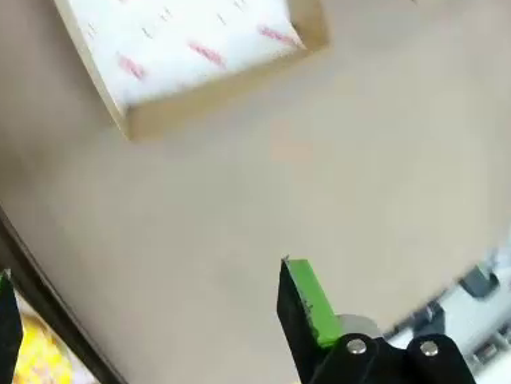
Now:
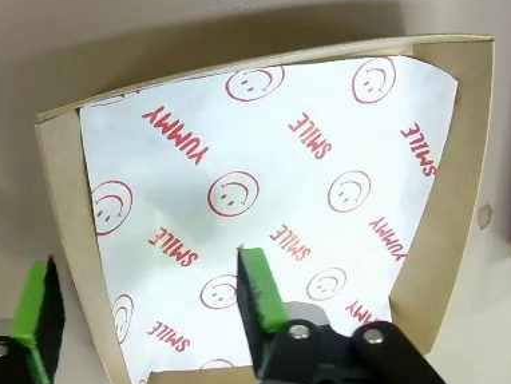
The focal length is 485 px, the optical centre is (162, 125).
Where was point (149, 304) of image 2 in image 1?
[106, 37]
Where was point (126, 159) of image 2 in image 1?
out of view
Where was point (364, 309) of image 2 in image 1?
[274, 31]
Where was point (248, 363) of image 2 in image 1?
[197, 86]
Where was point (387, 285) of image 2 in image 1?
[284, 7]
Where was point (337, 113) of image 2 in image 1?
out of view
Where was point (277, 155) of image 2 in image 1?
out of view
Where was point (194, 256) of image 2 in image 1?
out of view
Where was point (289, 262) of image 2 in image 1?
out of view
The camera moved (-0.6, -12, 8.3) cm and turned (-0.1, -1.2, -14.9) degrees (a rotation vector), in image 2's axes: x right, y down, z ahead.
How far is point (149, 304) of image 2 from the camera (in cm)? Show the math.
In image 1: (106, 37)
Lens distortion: too large to triangulate
Depth by eye ≈ 17.3 cm
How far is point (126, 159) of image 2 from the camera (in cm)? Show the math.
In image 1: out of view, so can't triangulate
Depth by eye ≈ 14.8 cm
